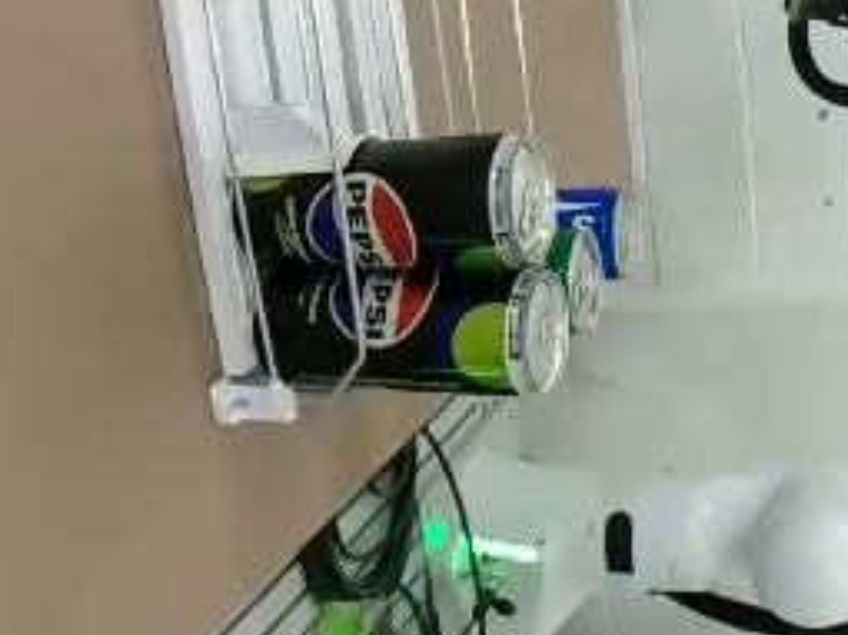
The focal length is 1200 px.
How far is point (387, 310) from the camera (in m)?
0.51
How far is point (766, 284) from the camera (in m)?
2.16
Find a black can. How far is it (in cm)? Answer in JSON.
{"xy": [417, 197], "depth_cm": 48.5}
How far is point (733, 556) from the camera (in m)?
1.02
